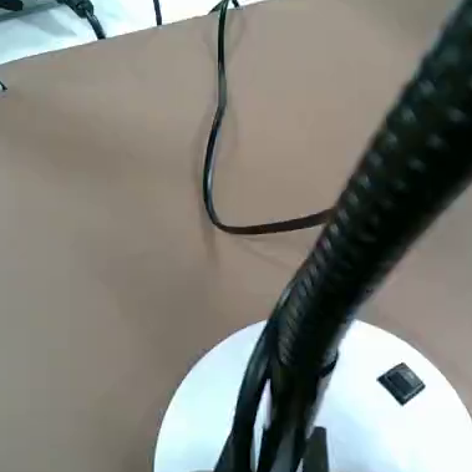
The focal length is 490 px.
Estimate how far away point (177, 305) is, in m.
0.24
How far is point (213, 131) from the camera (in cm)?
32.8
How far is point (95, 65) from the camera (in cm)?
35.0
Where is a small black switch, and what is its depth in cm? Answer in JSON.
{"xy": [404, 385], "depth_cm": 22.7}
